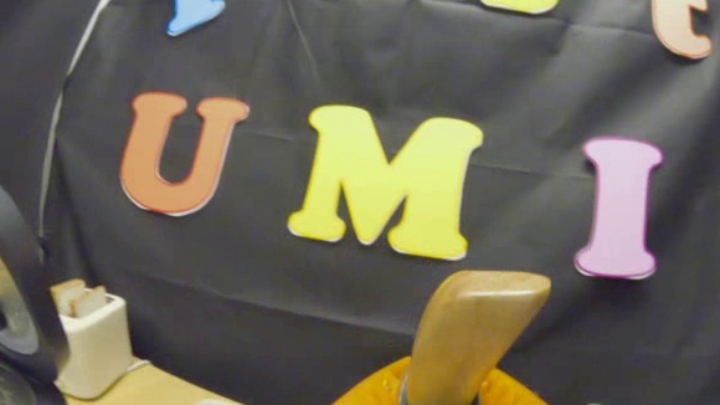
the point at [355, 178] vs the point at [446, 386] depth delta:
664 mm
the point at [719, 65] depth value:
558 mm
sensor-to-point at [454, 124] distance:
734 mm
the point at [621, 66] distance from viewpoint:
641 mm
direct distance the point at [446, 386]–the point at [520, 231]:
644 mm
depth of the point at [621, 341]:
590 mm
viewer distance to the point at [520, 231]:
675 mm
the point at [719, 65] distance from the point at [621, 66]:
269 mm
